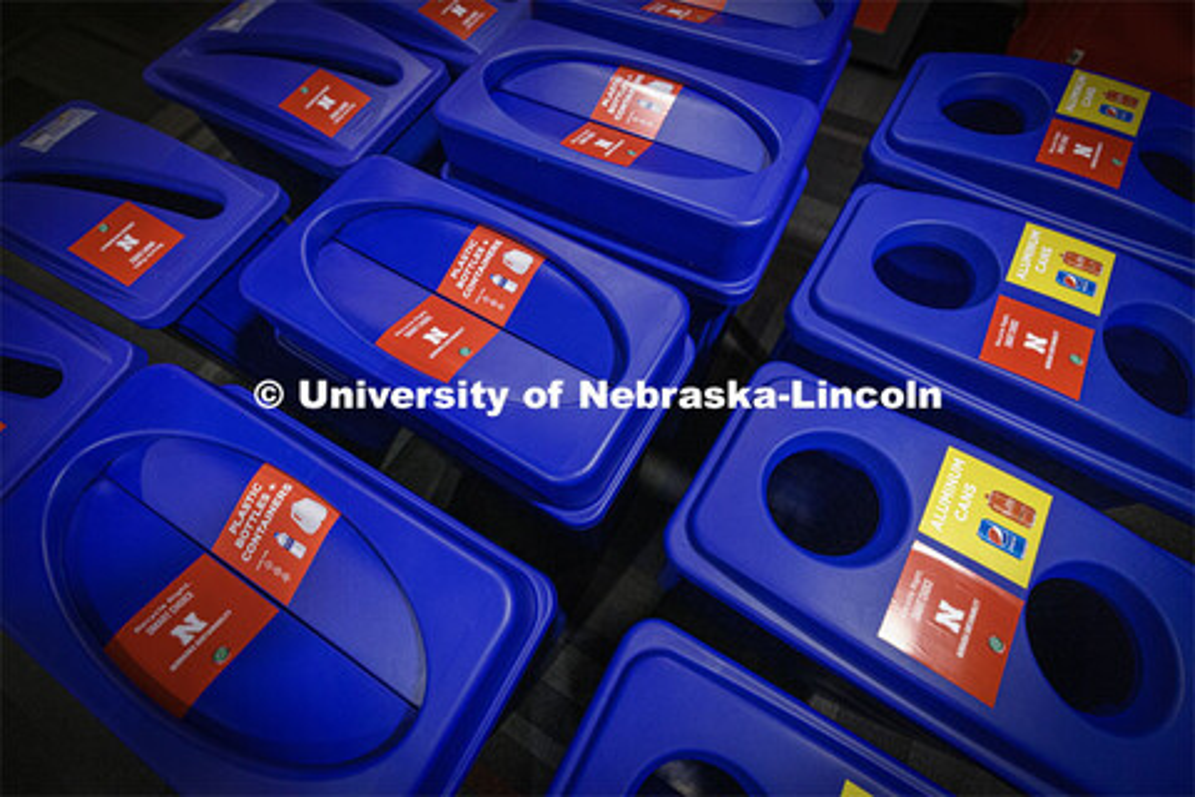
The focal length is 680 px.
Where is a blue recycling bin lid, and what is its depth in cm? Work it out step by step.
Location: (476, 327)
Opposite edges: (292, 227), (656, 422)
Span in pixels = √((656 - 292)² + (422 - 227)²) = 413 px
Real span ≈ 46.3 cm
Depth = focal length · real span / span in pixels = 680 · 46.3 / 413 = 76.2 cm
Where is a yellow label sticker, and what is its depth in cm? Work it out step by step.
Location: (987, 516)
Opposite edges: (939, 476), (1036, 556)
Span in pixels = √((1036 - 939)² + (556 - 476)²) = 126 px
Real span ≈ 12.2 cm
Depth = focal length · real span / span in pixels = 680 · 12.2 / 126 = 65.8 cm
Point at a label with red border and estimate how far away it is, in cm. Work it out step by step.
Location: (190, 633)
Opposite edges: (133, 681), (250, 586)
Span in pixels = √((250 - 133)² + (681 - 586)²) = 151 px
Real span ≈ 14.3 cm
Depth = focal length · real span / span in pixels = 680 · 14.3 / 151 = 64.4 cm
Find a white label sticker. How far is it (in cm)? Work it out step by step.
Location: (58, 128)
Opposite edges: (26, 148), (93, 110)
Span in pixels = √((93 - 26)² + (148 - 110)²) = 77 px
Real span ≈ 10.4 cm
Depth = focal length · real span / span in pixels = 680 · 10.4 / 77 = 91.8 cm
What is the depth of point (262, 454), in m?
0.709
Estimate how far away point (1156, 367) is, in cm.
81.0
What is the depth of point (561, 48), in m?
0.937
